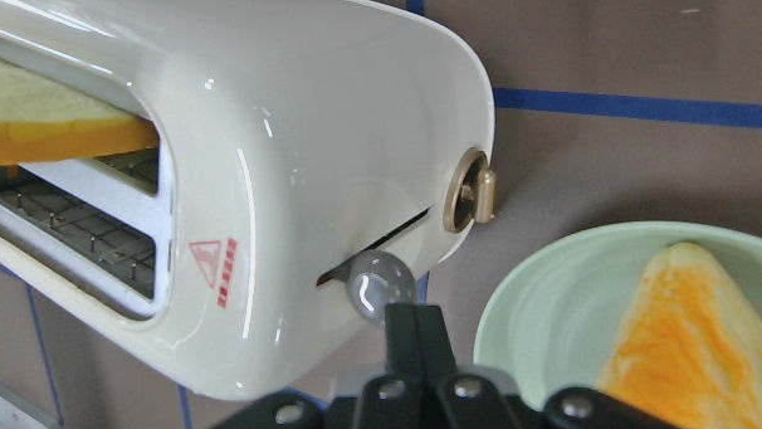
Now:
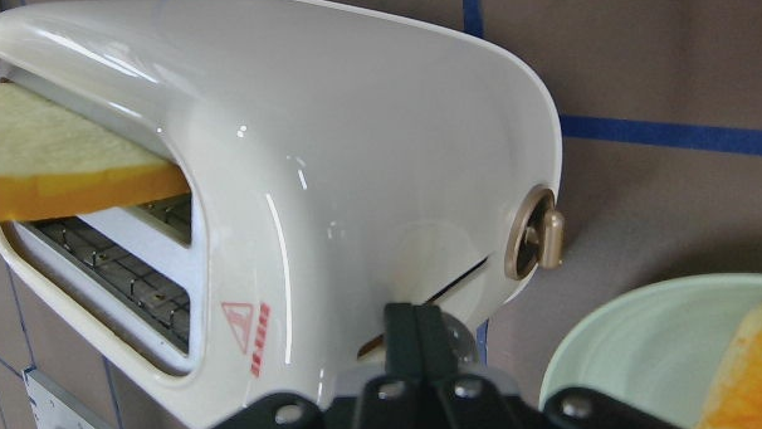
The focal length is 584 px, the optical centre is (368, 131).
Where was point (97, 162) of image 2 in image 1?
[67, 116]
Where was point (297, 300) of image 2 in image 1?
[262, 232]
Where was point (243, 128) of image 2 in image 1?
[210, 81]
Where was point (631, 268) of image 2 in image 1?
[554, 225]
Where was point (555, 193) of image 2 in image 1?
[487, 155]
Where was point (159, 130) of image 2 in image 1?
[129, 83]
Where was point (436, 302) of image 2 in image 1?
[382, 247]
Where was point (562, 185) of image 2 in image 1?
[494, 151]
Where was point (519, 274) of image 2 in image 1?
[457, 228]
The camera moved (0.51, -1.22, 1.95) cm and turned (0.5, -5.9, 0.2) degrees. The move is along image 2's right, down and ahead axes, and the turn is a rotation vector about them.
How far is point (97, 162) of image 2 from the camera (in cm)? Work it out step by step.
Same point in image 1: (67, 116)
Lens distortion: small
Corrected for the turn = (67, 116) rotated by (-0.5, 5.9, -0.2) degrees = (140, 123)
Disparity in x = 140 - 97 = 43 px
Pixels from centre = 140 - 368 = -228 px
Depth = (focal length · move right - pixels from centre · move ahead) / disparity = (584 · 0.51 - (-228) · 1.95) / 43 = (297.84 - (-444.6)) / 43 = 742.44 / 43 = 17.3 cm
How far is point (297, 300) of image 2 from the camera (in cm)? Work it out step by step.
Same point in image 1: (262, 232)
Lens distortion: small
Corrected for the turn = (262, 232) rotated by (-0.5, 5.9, -0.2) degrees = (323, 236)
Disparity in y = 236 - 300 = -64 px
Pixels from centre = 236 - 131 = 105 px
Depth = (focal length · move down - pixels from centre · move ahead) / disparity = (584 · (-1.22) - 105 · 1.95) / (-64) = (-712.48 - 204.75) / (-64) = -917.23 / (-64) = 14.3 cm
